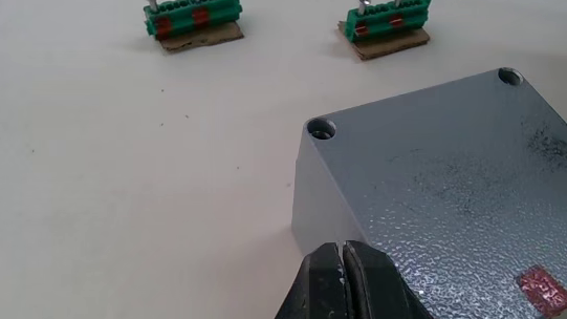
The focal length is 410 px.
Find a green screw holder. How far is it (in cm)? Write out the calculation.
Location: (380, 19)
Opposite edges: (344, 29), (427, 8)
Size in the image = √((427 - 344)² + (29 - 8)²) = 86 px
Physical size ≈ 4.6 cm
Distance from the camera = focal length × physical size / size in the image = 410 × 4.6 / 86 = 21.9 cm
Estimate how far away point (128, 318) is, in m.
0.140
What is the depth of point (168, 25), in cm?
19.8
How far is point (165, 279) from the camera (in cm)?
14.7
